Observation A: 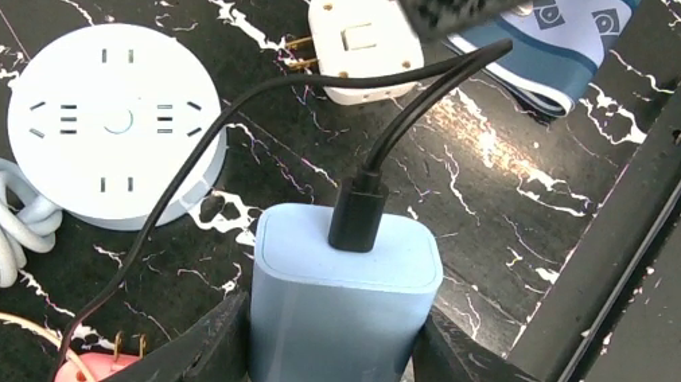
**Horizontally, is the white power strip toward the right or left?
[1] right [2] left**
2

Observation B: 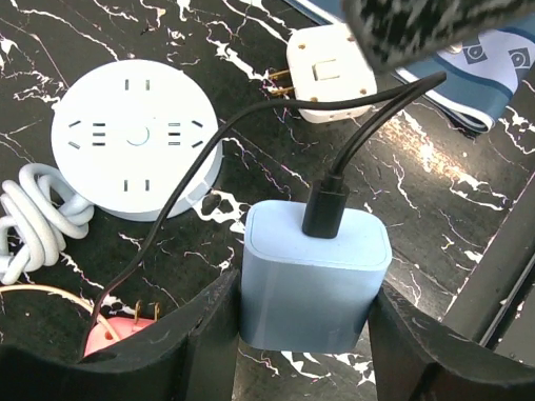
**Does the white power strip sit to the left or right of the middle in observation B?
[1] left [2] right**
1

